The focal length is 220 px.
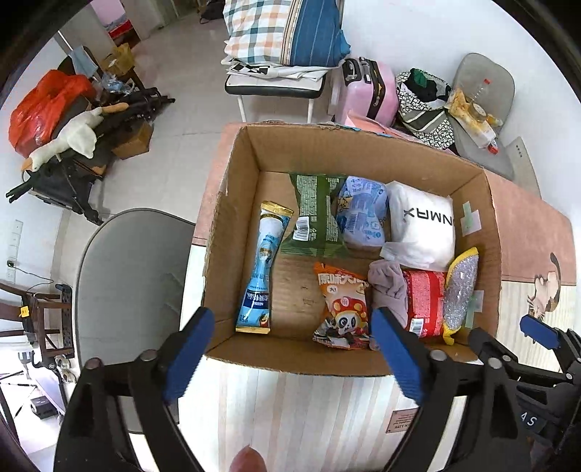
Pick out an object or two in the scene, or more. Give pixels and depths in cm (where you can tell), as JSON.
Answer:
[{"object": "green bag", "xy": [317, 214], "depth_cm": 25.8}, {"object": "plaid pillow", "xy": [279, 32]}, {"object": "goose plush", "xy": [69, 138]}, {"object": "red packet", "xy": [423, 301], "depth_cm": 24.4}, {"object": "open cardboard box", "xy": [239, 174], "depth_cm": 24.7}, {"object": "grey chair", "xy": [131, 283], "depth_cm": 24.8}]

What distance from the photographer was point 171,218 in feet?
1.050

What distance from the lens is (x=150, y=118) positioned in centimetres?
121.9

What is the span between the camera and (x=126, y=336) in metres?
0.230

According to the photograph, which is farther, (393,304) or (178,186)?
(178,186)

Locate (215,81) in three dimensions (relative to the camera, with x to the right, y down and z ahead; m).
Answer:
(-0.594, -1.300, 1.331)

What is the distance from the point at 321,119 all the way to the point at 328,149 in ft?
3.752

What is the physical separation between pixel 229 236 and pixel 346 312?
15.6cm

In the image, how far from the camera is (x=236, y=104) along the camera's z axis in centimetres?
125.5

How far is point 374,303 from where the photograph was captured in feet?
0.853

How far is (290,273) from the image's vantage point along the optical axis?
0.293 meters

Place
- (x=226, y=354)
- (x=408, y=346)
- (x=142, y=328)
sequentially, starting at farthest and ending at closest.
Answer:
1. (x=142, y=328)
2. (x=226, y=354)
3. (x=408, y=346)

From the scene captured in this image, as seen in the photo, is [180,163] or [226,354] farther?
[180,163]

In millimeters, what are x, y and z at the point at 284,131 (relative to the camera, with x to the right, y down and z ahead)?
(-8, -134, 237)

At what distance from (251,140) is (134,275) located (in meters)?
0.242

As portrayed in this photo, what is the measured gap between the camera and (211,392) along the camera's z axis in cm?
26.8

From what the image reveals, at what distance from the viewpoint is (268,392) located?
0.268m

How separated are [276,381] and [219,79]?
6.315 ft
